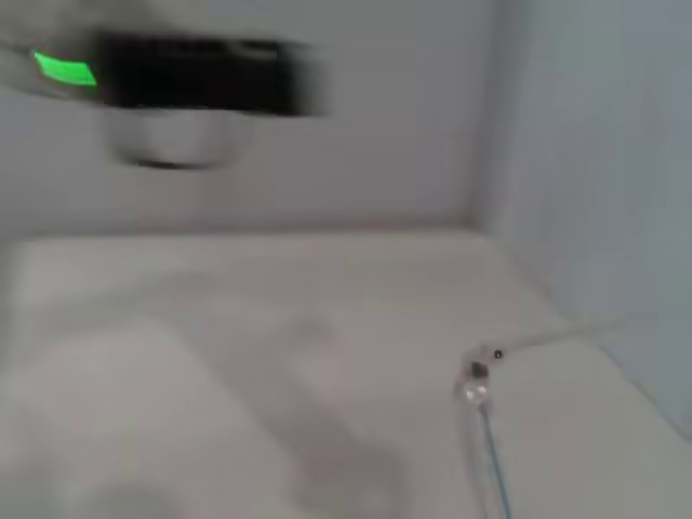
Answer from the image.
Measured from the camera, the farther of the spot at <15, 271> and the spot at <497, 221> is the spot at <497, 221>.
The range from the camera to the spot at <26, 418> is fifty-one centimetres.
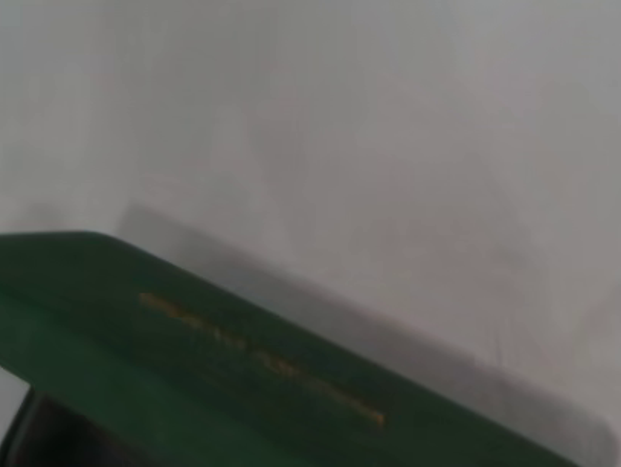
Measured from the camera, the farther of the case at <257, 412> and the spot at <20, 186> is the spot at <20, 186>.
The range from the camera to the spot at <298, 220> is twenty-six centimetres.
